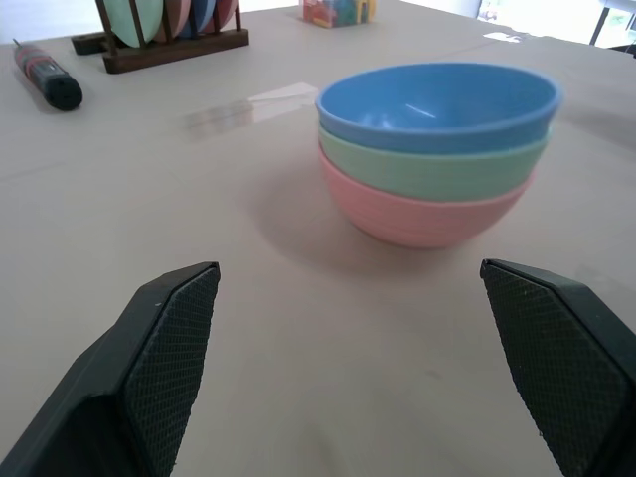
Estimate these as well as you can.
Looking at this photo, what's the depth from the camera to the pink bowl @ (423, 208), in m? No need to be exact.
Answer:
0.20 m
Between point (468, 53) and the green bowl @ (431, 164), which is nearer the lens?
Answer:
the green bowl @ (431, 164)
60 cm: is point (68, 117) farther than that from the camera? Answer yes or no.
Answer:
no
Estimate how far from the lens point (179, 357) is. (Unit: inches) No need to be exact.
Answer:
3 in
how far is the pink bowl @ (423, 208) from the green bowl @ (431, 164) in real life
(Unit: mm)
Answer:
24 mm
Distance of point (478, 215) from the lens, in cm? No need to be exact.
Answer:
20 cm
